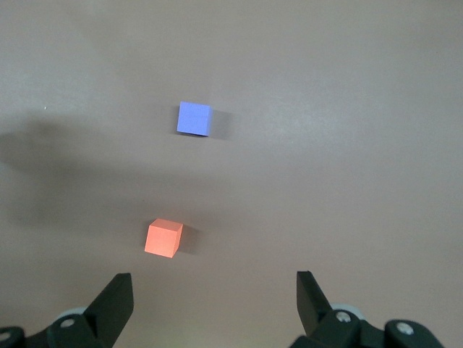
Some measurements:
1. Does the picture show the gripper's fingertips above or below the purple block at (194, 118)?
The gripper's fingertips appear below the purple block at (194, 118) in the picture.
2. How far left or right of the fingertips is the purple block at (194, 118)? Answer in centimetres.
It's 6.3 cm to the left.
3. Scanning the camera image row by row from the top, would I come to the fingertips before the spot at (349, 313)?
Yes.
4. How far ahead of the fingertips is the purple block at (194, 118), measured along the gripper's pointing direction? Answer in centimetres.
41.4 cm.
